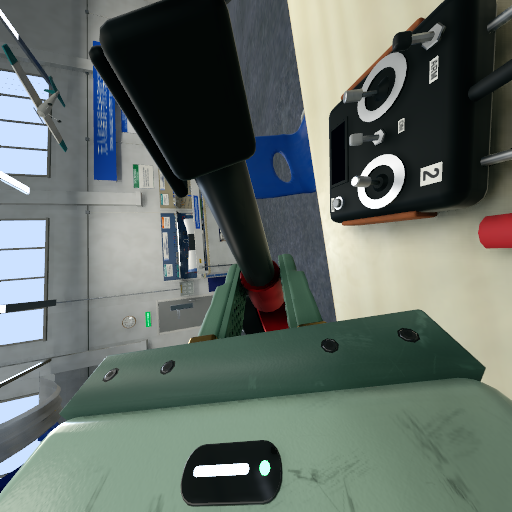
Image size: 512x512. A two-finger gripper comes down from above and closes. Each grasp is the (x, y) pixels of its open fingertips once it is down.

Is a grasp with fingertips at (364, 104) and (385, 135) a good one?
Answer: No

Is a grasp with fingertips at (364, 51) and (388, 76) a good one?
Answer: No

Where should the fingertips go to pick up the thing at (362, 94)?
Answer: [[367, 80], [370, 109]]

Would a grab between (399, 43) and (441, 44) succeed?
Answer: Yes

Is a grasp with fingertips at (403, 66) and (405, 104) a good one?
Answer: No

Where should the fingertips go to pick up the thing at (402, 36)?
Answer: [[423, 18], [423, 62]]

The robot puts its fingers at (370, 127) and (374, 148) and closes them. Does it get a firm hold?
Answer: Yes

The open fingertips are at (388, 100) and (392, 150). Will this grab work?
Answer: No

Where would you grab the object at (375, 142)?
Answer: [[370, 123], [375, 152]]

